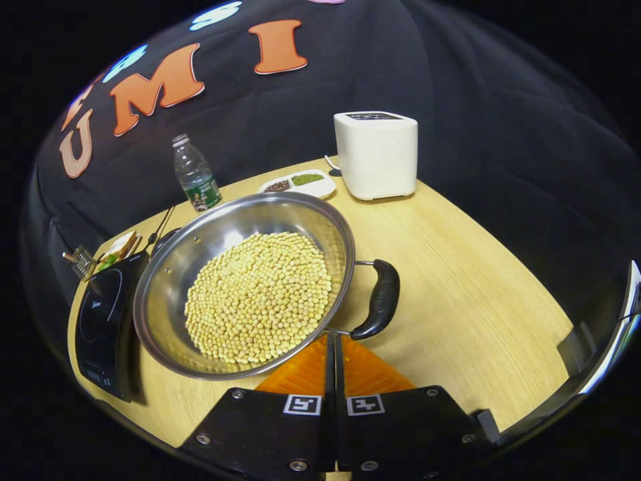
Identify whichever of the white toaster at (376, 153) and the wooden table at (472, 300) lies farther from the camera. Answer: the white toaster
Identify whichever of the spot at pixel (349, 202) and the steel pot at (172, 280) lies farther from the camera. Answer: the spot at pixel (349, 202)
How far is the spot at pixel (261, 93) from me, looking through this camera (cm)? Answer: 46.7 cm
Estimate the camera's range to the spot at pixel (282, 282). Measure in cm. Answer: 22.6 cm
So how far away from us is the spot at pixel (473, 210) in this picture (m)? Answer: 0.625 m
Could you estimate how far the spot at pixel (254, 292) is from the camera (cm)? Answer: 22.1 cm
